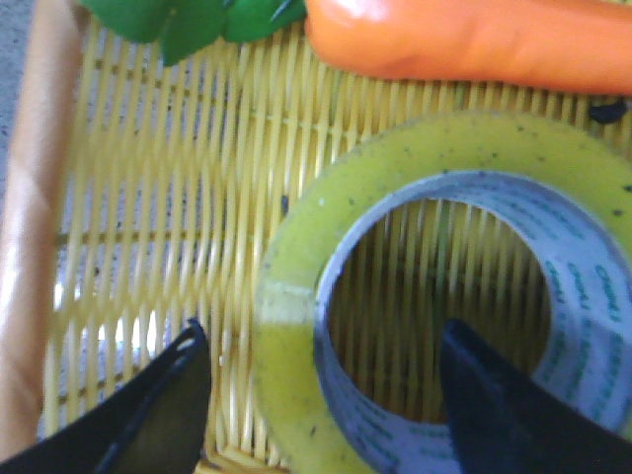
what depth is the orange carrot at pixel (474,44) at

I'd say 5.7 inches.

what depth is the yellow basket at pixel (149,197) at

I'd say 5.7 inches.

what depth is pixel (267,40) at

I'd say 6.9 inches.

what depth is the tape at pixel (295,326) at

I'd say 4.7 inches.

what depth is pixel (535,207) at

I'd say 5.4 inches.

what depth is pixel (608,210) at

I'd say 4.7 inches.

